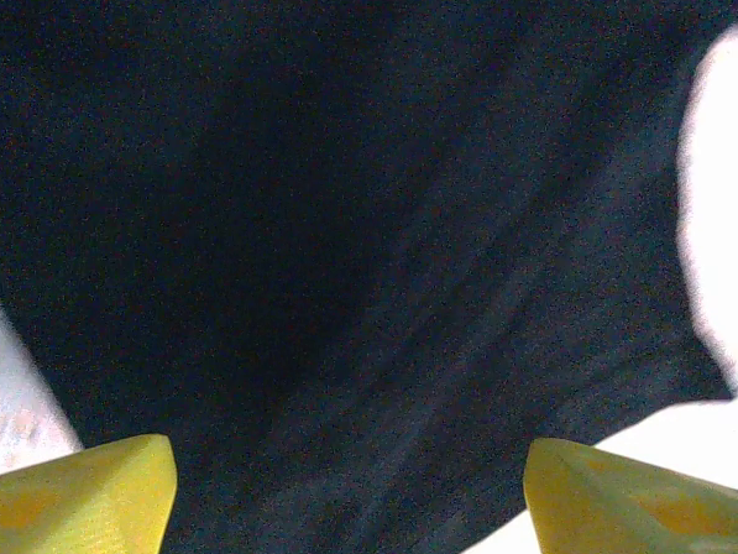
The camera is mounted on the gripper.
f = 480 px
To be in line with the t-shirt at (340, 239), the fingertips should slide 3 mm to the left.
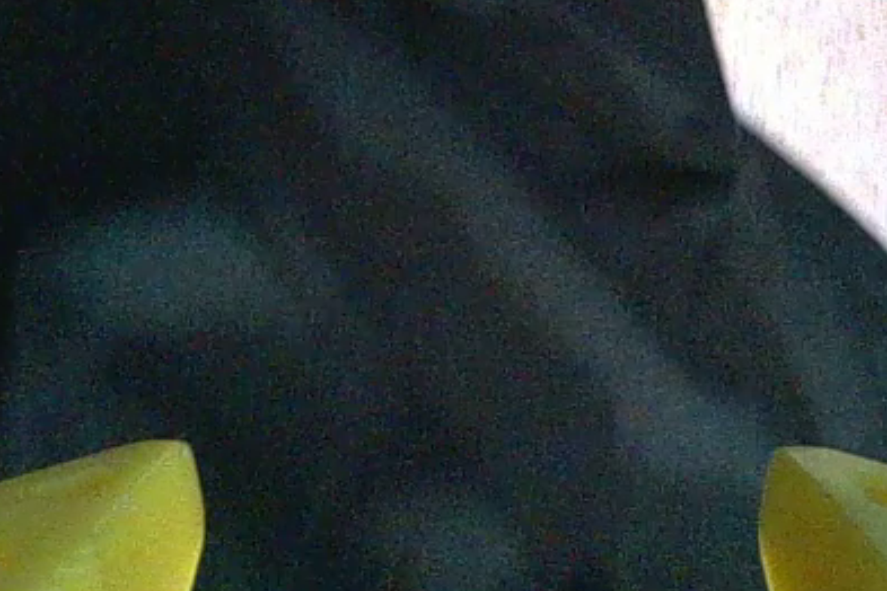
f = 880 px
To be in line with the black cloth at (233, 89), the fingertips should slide 44 mm to the left.
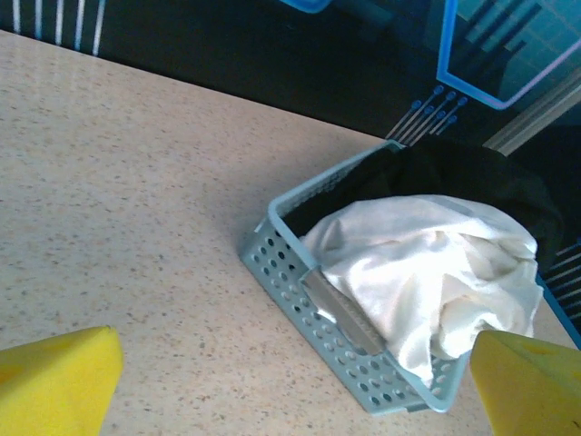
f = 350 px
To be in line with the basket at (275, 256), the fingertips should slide 18 mm to the left.
